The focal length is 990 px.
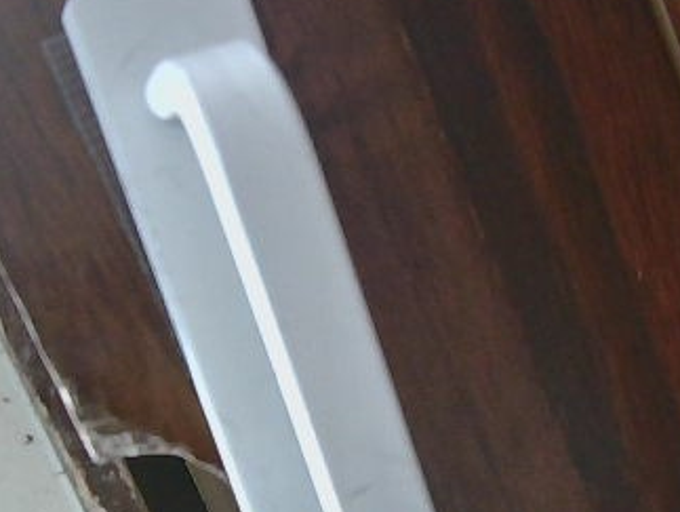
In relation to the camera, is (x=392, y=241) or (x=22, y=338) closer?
(x=22, y=338)

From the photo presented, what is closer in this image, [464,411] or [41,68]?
[41,68]

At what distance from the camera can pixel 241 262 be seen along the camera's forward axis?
0.136 meters

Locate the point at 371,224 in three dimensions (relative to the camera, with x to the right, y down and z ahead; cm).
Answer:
(0.8, -0.8, 25.2)

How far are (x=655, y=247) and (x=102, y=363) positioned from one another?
0.150m

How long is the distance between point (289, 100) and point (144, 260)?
10.4 cm

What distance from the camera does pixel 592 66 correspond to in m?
0.268

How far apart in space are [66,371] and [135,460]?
0.027m

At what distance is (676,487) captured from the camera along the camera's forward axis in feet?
0.881

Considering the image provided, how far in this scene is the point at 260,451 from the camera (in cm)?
15.5

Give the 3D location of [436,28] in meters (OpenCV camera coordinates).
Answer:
(0.025, -0.058, 0.259)

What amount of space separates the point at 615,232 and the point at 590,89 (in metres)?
0.039

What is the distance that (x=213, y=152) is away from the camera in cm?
13.5

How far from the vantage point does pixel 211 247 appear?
0.153 m

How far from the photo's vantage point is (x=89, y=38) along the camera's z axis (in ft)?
0.499

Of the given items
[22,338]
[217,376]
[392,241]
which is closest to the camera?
[217,376]

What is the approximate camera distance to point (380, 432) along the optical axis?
0.449ft

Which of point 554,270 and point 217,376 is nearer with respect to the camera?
point 217,376

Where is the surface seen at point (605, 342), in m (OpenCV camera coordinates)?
(0.072, 0.023, 0.265)

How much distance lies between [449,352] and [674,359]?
0.066m

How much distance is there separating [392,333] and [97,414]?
76 mm

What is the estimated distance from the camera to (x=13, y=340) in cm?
22.9

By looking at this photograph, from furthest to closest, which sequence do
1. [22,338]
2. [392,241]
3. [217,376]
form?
1. [392,241]
2. [22,338]
3. [217,376]
